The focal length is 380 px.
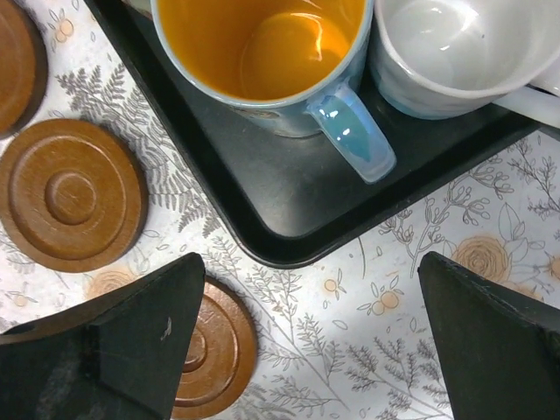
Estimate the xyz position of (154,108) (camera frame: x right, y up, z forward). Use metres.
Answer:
(-0.079, 0.065, 0.249)

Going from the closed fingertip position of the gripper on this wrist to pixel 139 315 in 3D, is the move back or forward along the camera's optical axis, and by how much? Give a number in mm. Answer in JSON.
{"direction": "back", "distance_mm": 50}

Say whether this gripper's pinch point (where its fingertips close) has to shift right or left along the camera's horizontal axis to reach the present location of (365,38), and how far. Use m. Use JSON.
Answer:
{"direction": "right", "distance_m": 0.020}

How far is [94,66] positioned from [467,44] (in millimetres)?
255

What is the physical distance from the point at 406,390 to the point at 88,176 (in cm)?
27.3

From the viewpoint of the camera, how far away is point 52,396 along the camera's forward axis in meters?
0.068

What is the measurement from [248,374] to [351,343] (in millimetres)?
77

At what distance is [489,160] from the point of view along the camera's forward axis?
0.782 feet

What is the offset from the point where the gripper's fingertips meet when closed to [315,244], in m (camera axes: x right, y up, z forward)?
(0.011, -0.003, 0.101)

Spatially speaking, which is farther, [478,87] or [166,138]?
[166,138]

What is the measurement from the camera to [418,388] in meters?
0.260

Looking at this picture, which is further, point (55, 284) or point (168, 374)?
point (55, 284)

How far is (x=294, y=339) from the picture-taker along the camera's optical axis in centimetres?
27.3

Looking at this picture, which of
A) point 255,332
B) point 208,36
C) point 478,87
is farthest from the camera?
point 255,332

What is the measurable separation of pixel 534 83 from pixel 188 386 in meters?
0.287

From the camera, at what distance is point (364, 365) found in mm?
265

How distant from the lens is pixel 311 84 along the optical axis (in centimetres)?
25.0

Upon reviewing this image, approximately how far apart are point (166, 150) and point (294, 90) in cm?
10.0

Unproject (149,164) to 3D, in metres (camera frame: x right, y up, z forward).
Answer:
(-0.093, 0.032, 0.279)

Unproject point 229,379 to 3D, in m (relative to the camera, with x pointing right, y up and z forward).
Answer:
(-0.035, -0.121, 0.272)

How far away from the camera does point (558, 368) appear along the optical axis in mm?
61

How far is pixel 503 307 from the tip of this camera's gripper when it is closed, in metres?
0.076

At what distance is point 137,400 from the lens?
0.318ft

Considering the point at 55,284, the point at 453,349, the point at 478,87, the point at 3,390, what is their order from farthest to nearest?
the point at 55,284 > the point at 478,87 > the point at 453,349 > the point at 3,390

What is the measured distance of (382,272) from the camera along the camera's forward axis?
25.7 centimetres

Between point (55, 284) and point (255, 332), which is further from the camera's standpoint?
point (55, 284)

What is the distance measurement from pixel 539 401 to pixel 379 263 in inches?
7.57
